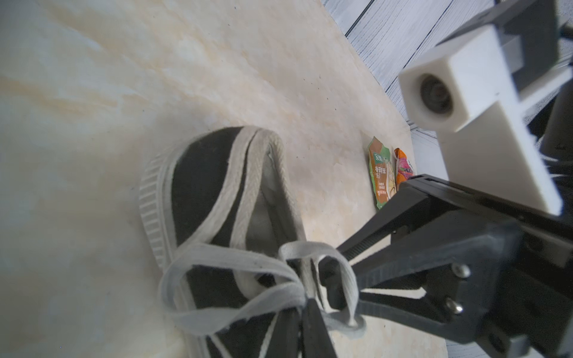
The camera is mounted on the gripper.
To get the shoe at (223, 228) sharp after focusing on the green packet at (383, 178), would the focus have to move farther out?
no
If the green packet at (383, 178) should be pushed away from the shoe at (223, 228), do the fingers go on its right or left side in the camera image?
left
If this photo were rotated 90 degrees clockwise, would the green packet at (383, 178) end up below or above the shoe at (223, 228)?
below
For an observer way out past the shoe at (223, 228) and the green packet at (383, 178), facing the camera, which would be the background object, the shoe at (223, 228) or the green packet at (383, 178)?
the shoe
